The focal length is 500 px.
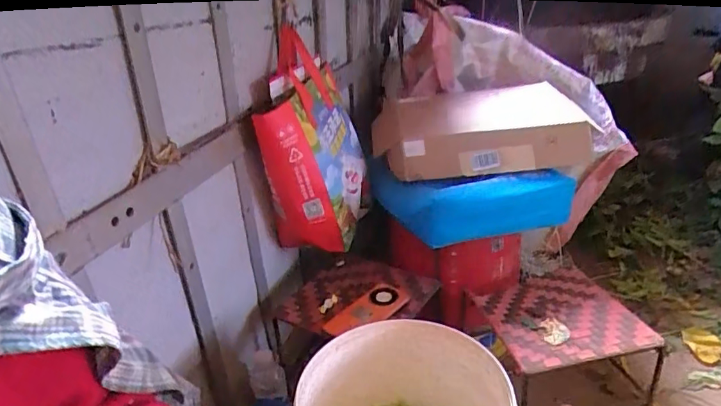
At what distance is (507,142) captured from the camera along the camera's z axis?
936mm

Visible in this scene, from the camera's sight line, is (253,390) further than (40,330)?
Yes

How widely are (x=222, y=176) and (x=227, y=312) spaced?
0.258 m

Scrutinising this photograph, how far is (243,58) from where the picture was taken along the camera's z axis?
73.0 centimetres

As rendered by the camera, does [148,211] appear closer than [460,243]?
Yes

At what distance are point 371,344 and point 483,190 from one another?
329 millimetres

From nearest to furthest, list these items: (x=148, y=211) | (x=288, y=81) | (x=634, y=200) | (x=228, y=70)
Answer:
(x=148, y=211), (x=228, y=70), (x=288, y=81), (x=634, y=200)

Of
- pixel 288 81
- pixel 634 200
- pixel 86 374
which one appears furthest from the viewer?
pixel 634 200

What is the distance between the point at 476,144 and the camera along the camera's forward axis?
3.110 feet

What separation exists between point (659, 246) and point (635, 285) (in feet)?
0.516

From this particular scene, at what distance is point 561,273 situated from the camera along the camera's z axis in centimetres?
93.0

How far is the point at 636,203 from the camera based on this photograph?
144.1cm

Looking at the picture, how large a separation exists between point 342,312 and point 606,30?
990mm

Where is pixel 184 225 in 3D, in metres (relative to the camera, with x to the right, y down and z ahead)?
(-0.247, 0.032, 0.694)

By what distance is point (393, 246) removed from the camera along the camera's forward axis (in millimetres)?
1015

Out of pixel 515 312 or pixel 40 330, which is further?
pixel 515 312

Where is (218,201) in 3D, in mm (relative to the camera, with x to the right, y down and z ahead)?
(-238, -3, 830)

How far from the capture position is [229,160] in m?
0.782

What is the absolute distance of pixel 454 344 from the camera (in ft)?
2.281

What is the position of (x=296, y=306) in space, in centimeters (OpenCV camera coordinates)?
(-11.6, 18.6, 89.1)

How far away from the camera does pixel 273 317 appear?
899 mm

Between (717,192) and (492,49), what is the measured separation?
0.689m

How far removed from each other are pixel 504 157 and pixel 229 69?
506 millimetres
